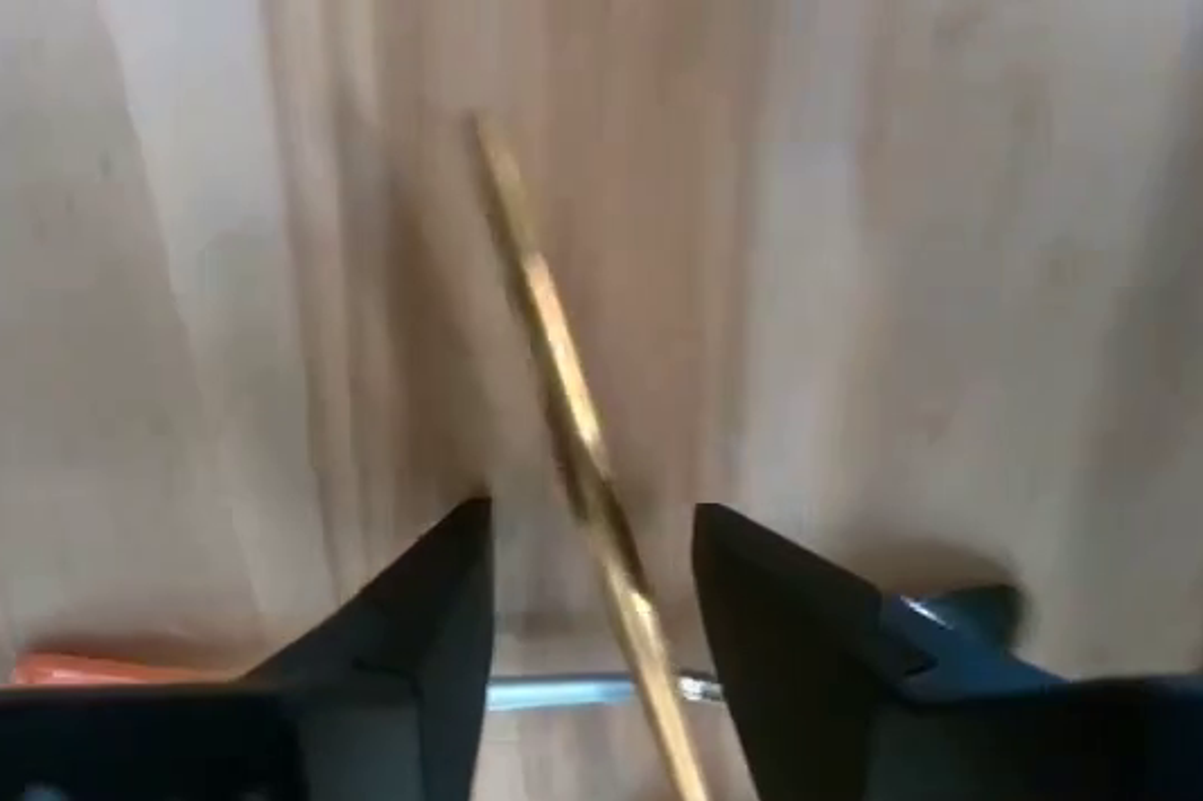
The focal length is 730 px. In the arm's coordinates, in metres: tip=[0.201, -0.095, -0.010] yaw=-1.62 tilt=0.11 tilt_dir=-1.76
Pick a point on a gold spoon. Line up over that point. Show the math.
Gold spoon: at (542, 314)
Spot straight below the gripper: (613, 523)
Offset right in the image ~ -0.011 m
Offset up in the image ~ 0.033 m
Image right, in the arm's axes = (cos(yaw), sin(yaw)) = (cos(-1.62), sin(-1.62)) = (-0.049, -0.999)
Image up, in the arm's axes = (-sin(yaw), cos(yaw)) = (0.999, -0.049)
Move = offset right * image right + offset up * image up = -0.011 * (-0.049, -0.999) + 0.033 * (0.999, -0.049) = (0.034, 0.009) m
Target = tip + move = (0.201, -0.095) + (0.034, 0.009) = (0.235, -0.086) m
Distance to move = sqrt(0.034**2 + 0.009**2) = 0.035 m
Already lined up (within 0.02 m)? 0.035 >= 0.02, so no
